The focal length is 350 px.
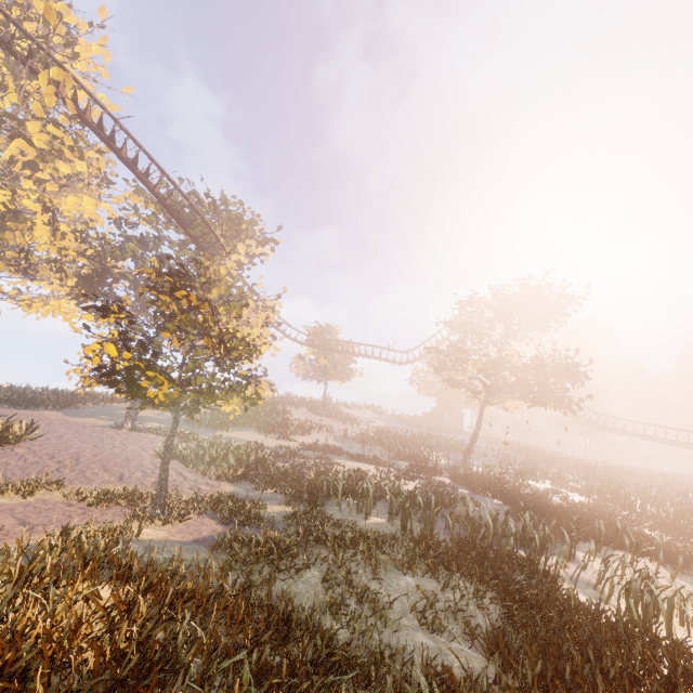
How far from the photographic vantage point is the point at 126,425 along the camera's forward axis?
23.1m

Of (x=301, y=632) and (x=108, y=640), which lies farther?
(x=301, y=632)

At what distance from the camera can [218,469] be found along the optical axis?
14.5 m

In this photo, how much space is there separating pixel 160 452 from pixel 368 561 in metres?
12.7

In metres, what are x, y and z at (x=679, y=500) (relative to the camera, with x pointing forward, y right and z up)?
(23.45, 22.54, -10.44)

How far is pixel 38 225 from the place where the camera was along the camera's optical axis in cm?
2709

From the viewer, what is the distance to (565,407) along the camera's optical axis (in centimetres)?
2502

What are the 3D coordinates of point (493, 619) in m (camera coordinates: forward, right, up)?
(6.82, 2.89, -5.38)

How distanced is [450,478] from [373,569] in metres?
17.7

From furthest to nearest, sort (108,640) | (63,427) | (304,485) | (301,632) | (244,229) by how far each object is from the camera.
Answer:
(244,229)
(63,427)
(304,485)
(301,632)
(108,640)

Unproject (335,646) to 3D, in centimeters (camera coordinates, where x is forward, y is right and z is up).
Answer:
(477, -16, -414)

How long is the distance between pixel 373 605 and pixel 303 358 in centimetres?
4080

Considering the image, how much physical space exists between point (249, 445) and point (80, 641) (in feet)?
69.9

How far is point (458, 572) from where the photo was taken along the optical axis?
7.79 meters

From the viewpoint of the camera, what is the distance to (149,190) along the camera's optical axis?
2145 centimetres

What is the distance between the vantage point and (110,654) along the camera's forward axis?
3.22 metres

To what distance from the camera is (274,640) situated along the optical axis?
4387 millimetres

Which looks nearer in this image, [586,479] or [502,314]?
[502,314]

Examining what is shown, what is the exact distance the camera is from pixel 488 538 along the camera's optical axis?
10359mm

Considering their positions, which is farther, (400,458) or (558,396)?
(400,458)

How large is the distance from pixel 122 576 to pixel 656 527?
24535 mm

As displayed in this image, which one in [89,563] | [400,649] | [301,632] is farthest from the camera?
[400,649]

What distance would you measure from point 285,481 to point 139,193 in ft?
79.7
